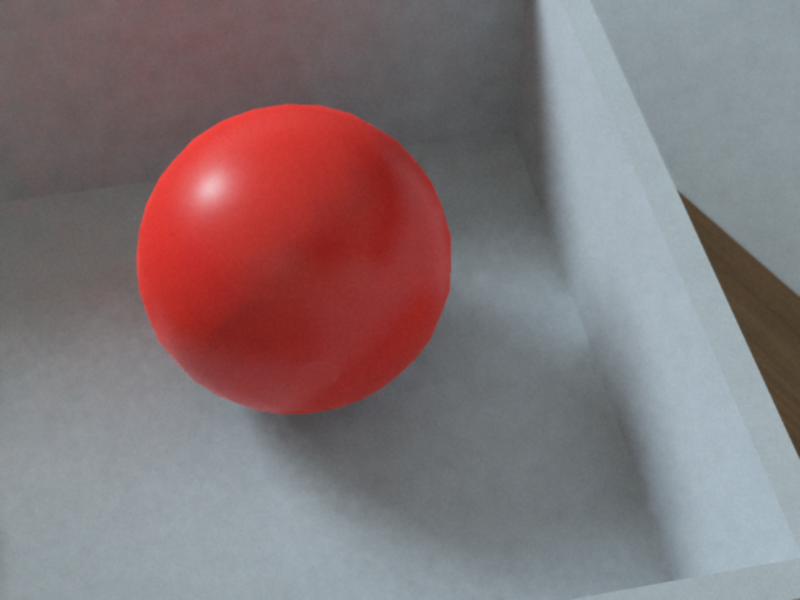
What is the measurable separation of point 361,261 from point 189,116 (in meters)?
0.109

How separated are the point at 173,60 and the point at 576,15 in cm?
11.0

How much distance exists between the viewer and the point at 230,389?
0.293m

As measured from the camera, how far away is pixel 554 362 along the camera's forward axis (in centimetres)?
33.6

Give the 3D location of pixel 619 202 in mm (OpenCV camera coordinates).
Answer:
(51, -22, 294)

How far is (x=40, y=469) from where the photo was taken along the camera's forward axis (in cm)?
31.5

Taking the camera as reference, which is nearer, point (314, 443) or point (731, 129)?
point (314, 443)

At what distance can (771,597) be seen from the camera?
0.706 feet

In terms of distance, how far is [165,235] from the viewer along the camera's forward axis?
283mm

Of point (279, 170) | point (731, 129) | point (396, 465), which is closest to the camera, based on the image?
point (279, 170)

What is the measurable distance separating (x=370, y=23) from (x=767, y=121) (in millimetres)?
1275

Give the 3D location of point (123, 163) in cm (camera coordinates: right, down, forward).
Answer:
(-8.0, -4.0, 37.1)

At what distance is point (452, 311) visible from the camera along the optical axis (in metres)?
0.347

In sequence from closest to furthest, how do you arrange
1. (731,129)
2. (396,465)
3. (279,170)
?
(279,170) < (396,465) < (731,129)

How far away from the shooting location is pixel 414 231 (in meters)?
0.285

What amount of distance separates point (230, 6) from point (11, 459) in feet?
0.424

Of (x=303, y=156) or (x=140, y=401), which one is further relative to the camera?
(x=140, y=401)

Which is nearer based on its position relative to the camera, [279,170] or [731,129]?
[279,170]

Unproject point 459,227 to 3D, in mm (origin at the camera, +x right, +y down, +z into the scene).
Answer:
(17, -21, 366)

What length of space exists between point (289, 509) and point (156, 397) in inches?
1.93

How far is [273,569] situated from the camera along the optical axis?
0.978 ft

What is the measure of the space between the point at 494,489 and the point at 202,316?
85mm

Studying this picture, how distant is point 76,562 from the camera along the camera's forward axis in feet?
0.982
